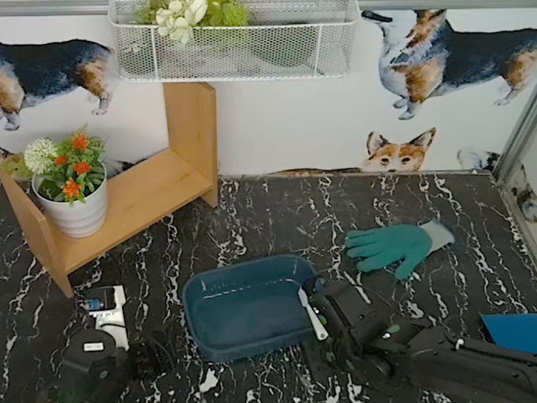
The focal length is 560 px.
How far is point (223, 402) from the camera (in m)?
0.915
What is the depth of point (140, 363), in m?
0.783
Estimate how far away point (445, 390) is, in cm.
61.1
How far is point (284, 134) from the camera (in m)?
1.208
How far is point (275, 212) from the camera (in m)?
1.187
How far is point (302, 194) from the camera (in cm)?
122.0
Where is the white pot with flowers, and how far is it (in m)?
(68, 175), 0.943 m
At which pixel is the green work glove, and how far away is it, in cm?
(408, 247), 110.1 cm
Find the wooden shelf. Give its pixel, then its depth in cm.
(149, 188), 116.2 cm
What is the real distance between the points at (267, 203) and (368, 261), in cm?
24.7
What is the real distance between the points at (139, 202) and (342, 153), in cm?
47.2
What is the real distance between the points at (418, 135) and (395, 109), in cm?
10.3
